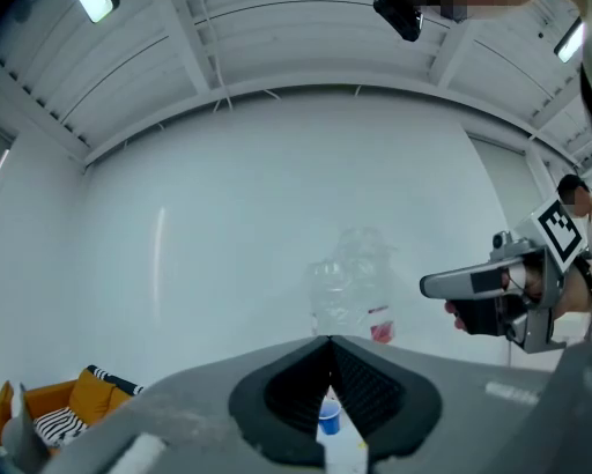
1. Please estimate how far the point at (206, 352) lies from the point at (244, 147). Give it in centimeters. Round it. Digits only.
125
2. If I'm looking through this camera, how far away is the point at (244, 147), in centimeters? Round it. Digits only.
112
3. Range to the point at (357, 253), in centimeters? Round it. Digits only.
45
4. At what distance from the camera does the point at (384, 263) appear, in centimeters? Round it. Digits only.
48
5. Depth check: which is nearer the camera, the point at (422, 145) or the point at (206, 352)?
point at (206, 352)
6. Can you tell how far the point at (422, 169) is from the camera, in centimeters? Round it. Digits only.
91
